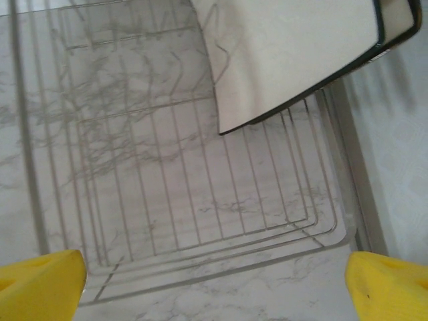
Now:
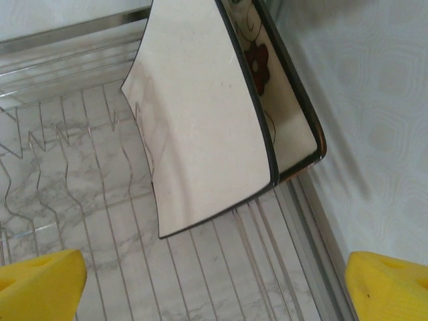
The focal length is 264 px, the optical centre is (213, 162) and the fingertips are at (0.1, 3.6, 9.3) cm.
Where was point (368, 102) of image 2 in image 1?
out of view
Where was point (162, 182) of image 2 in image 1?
[227, 83]
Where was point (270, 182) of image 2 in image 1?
[376, 44]
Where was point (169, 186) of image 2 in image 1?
[235, 86]
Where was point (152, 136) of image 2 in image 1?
[223, 40]
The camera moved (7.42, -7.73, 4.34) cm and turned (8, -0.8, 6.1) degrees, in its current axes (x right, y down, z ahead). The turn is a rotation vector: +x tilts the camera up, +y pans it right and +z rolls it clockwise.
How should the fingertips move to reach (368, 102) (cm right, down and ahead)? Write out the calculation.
In image 1: out of view, so can't triangulate
Depth by eye ≈ 22.8 cm
Right of the camera = (x - centre x) × depth / focal length = (368 - 213) × 22.8 / 264 = 13.4 cm
Down from the camera = (y - centre y) × depth / focal length = (102 - 162) × 22.8 / 264 = -5.2 cm
Offset = (right, down, depth) - fingertips = (13.4, -5.2, 22.8) - (0.1, 3.6, 9.3) = (13.3, -8.8, 13.5) cm
Is that point where the fingertips would close? no
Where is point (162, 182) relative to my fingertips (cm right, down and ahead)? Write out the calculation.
In image 1: (227, 83)
Lens distortion: small
With the camera's turn undone = (227, 83) rotated by (-8, 0.8, -6.1) degrees = (224, 121)
Disparity in x = 224 - 162 = 62 px
Pixels from centre = 224 - 213 = 11 px
Depth = (focal length × move right - pixels from centre × move ahead) / disparity = (264 × 7.42 - 11 × 4.34) / 62 = (1958.88 - 47.74) / 62 = 1911.14 / 62 = 30.8 cm
Right of the camera = (x - centre x) × depth / focal length = (162 - 213) × 30.8 / 264 = -6.0 cm
Down from the camera = (y - centre y) × depth / focal length = (182 - 162) × 30.8 / 264 = 2.3 cm
Offset = (right, down, depth) - fingertips = (-6.0, 2.3, 30.8) - (0.1, 3.6, 9.3) = (-6.1, -1.3, 21.5) cm
Is that point where the fingertips would close? no
